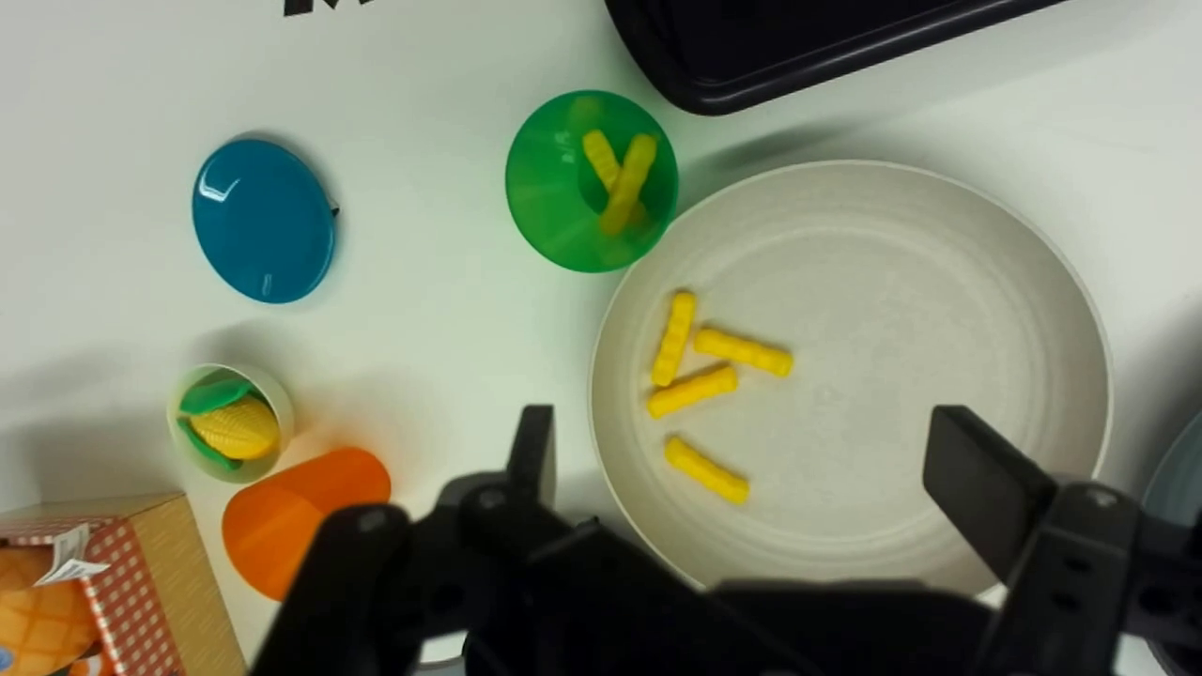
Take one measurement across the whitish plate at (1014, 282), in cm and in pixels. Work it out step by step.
Real span ≈ 25.6 cm
Opposite edges: (589, 366), (1110, 384)
Apparent span = sqrt((1110 - 589)^2 + (384 - 366)^2) = 521 px
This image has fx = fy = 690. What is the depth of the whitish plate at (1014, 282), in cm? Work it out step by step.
Depth = focal length * real span / apparent span = 690 * 25.6 / 521 = 33.9 cm
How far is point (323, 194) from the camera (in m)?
0.407
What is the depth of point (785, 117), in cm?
34.8
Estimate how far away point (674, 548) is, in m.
0.399
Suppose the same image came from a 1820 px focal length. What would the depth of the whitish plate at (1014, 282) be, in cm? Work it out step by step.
Depth = focal length * real span / apparent span = 1820 * 25.6 / 521 = 89.4 cm
